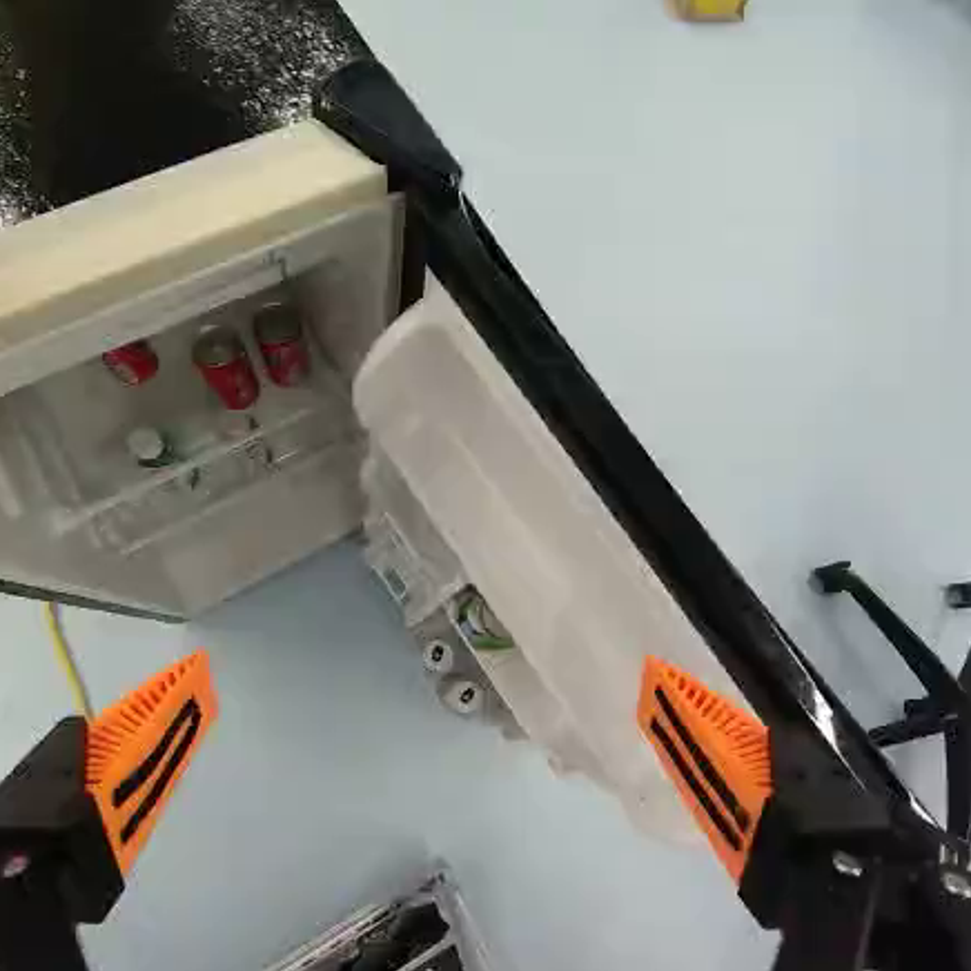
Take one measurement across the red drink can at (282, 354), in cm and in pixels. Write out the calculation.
Actual size ~ 9.9 cm
Edges: (274, 303), (287, 386)
Size in pixels = sqrt((287 - 274)**2 + (386 - 303)**2) = 84 px
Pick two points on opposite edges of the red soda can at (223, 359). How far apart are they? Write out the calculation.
Actual size ~ 9.7 cm
Edges: (203, 329), (251, 401)
Size in pixels = sqrt((251 - 203)**2 + (401 - 329)**2) = 87 px
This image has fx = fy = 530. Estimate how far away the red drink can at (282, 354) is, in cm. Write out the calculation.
Depth = focal length * actual size / size in pixels = 530 * 9.9 / 84 = 62.5 cm
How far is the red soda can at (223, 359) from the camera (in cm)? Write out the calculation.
Depth = focal length * actual size / size in pixels = 530 * 9.7 / 87 = 59.1 cm
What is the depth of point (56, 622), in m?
0.976
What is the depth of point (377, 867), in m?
0.962
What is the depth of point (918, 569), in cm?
119.8
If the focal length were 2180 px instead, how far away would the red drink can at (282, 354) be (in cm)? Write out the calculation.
Depth = focal length * actual size / size in pixels = 2180 * 9.9 / 84 = 256.9 cm
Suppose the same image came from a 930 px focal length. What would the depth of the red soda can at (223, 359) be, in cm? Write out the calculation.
Depth = focal length * actual size / size in pixels = 930 * 9.7 / 87 = 103.7 cm
